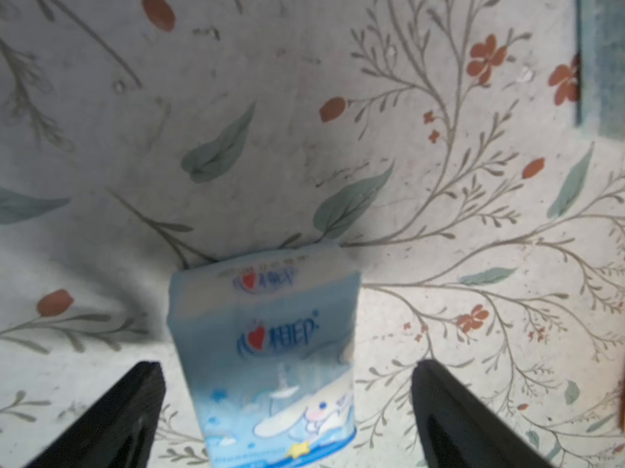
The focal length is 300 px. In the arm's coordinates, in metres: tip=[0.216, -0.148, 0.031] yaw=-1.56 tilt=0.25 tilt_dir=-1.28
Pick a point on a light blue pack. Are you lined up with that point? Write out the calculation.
Light blue pack: at (262, 355)
Where the gripper would land: (281, 375)
Offset right in the image ≈ -0.008 m
Offset up in the image ≈ 0.021 m
Image right, in the arm's axes = (cos(yaw), sin(yaw)) = (cos(-1.56), sin(-1.56)) = (0.011, -1.000)
Image up, in the arm's axes = (-sin(yaw), cos(yaw)) = (1.000, 0.011)
Move = offset right × image right + offset up × image up = -0.008 × (0.011, -1.000) + 0.021 × (1.000, 0.011) = (0.021, 0.008) m
Goal = tip + move = (0.216, -0.148) + (0.021, 0.008) = (0.237, -0.140) m
Length of the move = √(0.021² + 0.008²) = 0.022 m
Lined up (within 0.02 m)? 0.022 ≥ 0.02, so no
